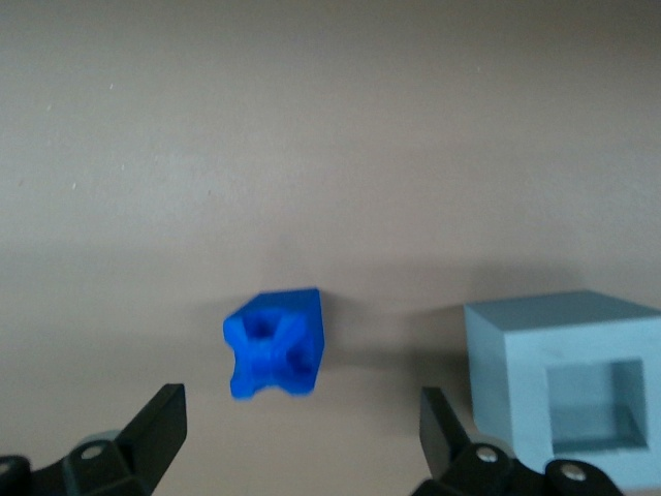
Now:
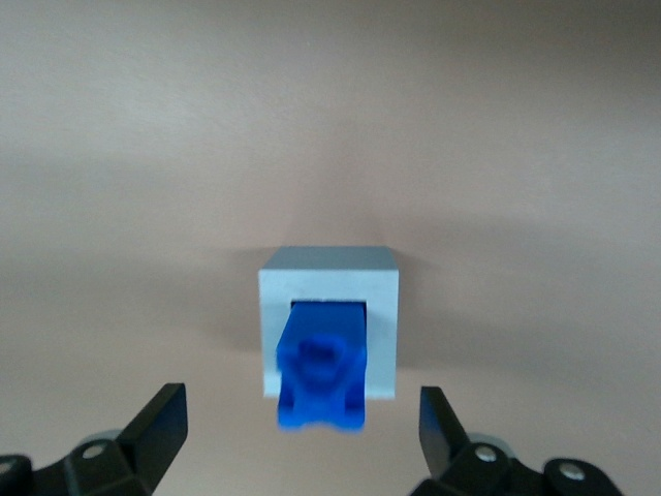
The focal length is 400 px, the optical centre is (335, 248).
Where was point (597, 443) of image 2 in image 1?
out of view
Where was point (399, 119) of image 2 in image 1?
[588, 140]
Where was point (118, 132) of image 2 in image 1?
[262, 192]
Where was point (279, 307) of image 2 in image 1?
[529, 379]
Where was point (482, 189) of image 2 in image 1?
out of view
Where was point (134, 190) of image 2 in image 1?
[283, 256]
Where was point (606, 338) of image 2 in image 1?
out of view
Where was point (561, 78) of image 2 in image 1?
out of view
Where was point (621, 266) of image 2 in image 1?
out of view
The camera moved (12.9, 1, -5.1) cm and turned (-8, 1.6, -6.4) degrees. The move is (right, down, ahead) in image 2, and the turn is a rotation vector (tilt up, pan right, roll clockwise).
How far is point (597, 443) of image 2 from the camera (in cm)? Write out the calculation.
Same point in image 1: out of view, so can't triangulate
Estimated depth ~ 36.5 cm
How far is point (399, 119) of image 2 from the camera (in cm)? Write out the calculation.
Same point in image 1: (588, 140)
Lens distortion: small
Without the rotation = (588, 140) rotated by (8, -1.6, 6.4) degrees = (597, 110)
Disparity in x = 597 - 399 = 198 px
Pixels from centre = 597 - 335 = 262 px
Depth = (focal length * move right - pixels from centre * move ahead) / disparity = (400 * 12.9 - 262 * (-5.1)) / 198 = (5160 - (-1336.2)) / 198 = 6496.2 / 198 = 32.8 cm
